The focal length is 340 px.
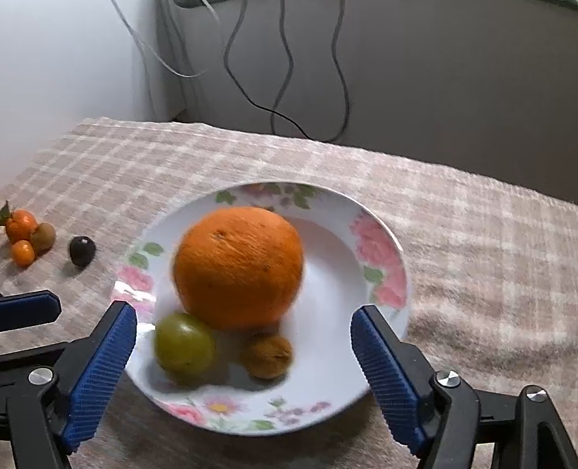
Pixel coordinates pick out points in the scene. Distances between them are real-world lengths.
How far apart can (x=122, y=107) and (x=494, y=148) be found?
70.8 cm

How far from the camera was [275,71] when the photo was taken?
579mm

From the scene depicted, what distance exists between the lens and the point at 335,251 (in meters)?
0.227

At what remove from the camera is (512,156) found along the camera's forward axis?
0.521 metres

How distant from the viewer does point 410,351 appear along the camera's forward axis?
0.298ft

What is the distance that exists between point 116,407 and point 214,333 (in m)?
0.078

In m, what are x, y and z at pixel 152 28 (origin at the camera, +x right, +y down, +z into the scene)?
(-0.270, -0.427, 0.572)

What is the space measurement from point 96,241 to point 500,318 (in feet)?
1.077

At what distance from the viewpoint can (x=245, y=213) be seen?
0.188 m

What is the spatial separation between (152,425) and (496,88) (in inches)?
24.50

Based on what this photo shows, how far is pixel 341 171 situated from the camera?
316 millimetres

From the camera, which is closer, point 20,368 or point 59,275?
point 20,368

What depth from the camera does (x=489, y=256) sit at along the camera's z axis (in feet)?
0.763

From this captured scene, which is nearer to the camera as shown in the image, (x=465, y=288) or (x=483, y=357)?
(x=483, y=357)

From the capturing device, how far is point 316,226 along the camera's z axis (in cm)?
24.0

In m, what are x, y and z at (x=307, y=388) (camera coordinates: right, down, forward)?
(0.011, 0.077, 0.160)

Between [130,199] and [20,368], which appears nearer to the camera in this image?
[20,368]
